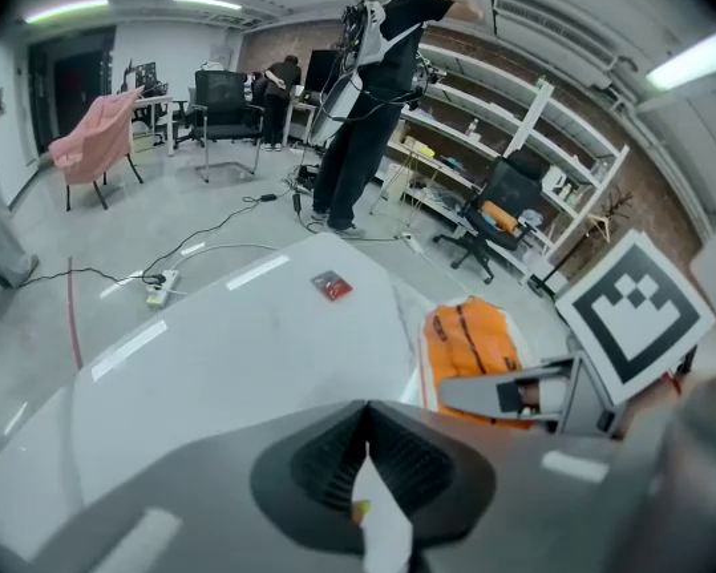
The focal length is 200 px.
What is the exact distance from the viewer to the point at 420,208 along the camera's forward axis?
243.2 centimetres

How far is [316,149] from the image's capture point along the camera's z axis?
3.111m

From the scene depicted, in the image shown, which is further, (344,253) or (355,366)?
(344,253)

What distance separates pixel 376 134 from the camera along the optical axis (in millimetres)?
902

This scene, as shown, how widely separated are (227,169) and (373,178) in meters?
1.855

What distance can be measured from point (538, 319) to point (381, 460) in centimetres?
234.0

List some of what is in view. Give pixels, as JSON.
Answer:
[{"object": "thin white scrap", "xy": [384, 547]}]

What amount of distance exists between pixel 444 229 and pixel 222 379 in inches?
95.25

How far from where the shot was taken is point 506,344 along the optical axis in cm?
14.0

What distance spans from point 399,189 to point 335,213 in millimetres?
1366

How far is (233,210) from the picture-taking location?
1218mm

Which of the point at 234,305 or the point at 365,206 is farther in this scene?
the point at 365,206

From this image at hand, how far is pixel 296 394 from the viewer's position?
0.788 feet

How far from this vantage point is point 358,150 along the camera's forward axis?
0.970m

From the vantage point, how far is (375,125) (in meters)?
0.865

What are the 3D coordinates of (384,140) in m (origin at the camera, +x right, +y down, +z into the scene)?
(0.136, -0.783, 0.943)

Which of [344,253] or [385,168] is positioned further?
[385,168]

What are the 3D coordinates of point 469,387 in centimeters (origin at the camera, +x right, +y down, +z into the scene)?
(8.4, 7.5, 12.7)
